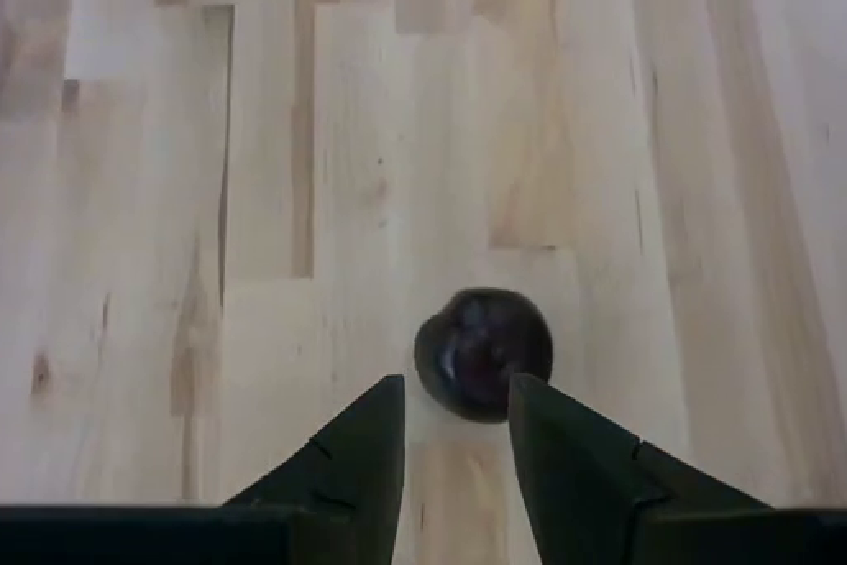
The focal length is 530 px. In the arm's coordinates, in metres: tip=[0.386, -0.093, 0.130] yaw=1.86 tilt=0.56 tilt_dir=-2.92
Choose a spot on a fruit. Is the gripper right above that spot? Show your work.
Fruit: pixel (483, 352)
Where the gripper would land: (427, 403)
Error right in the picture: about 0.020 m
Error up in the picture: about 0.019 m
Picture right, in the arm's axes = (cos(yaw), sin(yaw)) = (cos(1.86), sin(1.86)) = (-0.285, 0.958)
Picture up, in the arm's axes = (-sin(yaw), cos(yaw)) = (-0.958, -0.285)
Move = error right * picture right + error up * picture up = 0.020 * (-0.285, 0.958) + 0.019 * (-0.958, -0.285) = (-0.024, 0.014) m
New position = tip + move = (0.386, -0.093) + (-0.024, 0.014) = (0.362, -0.079) m
Length of the move = sqrt((-0.024)^2 + 0.014^2) = 0.028 m
Lined up (within 0.02 m)? 0.028 >= 0.02, so no
